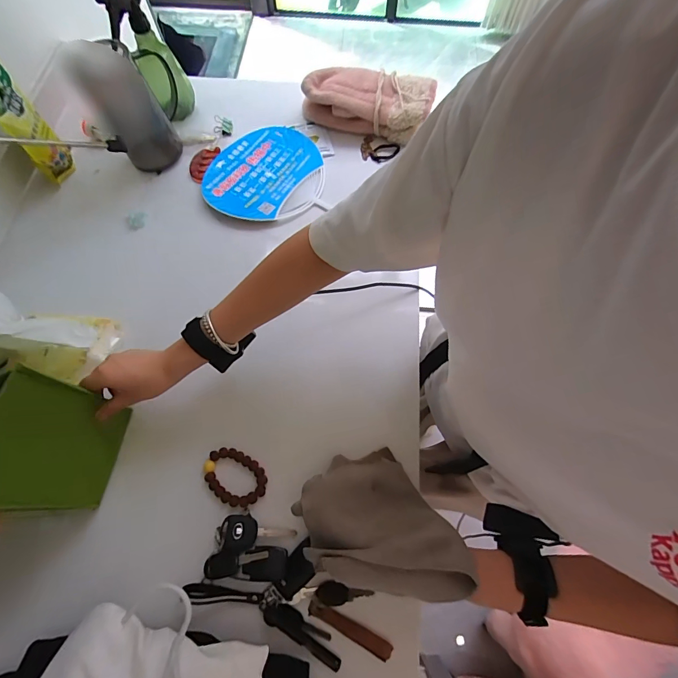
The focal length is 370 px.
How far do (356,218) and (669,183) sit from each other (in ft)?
0.693

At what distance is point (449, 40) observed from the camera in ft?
7.391

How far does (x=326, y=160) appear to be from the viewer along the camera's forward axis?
2.280 feet

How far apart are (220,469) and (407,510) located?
0.242 meters

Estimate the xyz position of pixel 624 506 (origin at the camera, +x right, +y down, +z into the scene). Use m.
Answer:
(0.186, 0.109, 0.243)

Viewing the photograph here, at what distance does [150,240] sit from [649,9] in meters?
0.666

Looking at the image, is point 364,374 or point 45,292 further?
point 45,292

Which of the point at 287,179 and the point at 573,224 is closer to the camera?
the point at 573,224

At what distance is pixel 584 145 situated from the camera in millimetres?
196

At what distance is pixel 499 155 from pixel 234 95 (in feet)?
2.518

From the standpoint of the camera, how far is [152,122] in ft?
2.129

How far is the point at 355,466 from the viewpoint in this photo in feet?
1.522

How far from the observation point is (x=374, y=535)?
39.6 cm

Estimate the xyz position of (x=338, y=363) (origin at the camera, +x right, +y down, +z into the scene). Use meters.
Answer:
(0.000, 0.038, 0.571)

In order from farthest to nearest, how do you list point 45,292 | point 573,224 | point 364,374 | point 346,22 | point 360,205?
point 346,22 > point 45,292 > point 364,374 > point 360,205 > point 573,224

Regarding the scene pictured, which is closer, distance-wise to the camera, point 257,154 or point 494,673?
point 257,154

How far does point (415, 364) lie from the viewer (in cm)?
55.9

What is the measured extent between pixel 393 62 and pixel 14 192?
7.279 feet

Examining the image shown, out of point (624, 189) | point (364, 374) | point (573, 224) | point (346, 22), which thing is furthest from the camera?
point (346, 22)

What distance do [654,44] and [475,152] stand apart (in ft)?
0.294

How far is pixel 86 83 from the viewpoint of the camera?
570mm

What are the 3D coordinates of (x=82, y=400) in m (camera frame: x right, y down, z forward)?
(-0.286, 0.068, 0.416)

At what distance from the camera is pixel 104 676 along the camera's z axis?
347 mm
